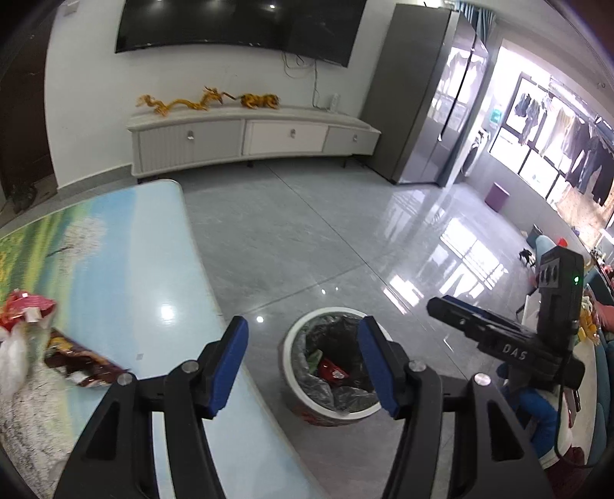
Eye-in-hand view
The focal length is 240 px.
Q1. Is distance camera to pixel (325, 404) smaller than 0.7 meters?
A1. Yes

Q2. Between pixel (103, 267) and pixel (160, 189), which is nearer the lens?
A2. Pixel (103, 267)

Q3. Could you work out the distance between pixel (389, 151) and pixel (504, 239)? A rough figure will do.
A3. 1.7 meters

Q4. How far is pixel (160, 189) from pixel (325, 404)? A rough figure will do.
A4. 0.5 meters

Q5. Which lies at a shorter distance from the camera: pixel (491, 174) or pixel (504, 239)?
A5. Pixel (504, 239)

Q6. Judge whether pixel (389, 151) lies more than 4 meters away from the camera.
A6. No

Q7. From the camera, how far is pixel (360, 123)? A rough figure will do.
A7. 1.6 meters

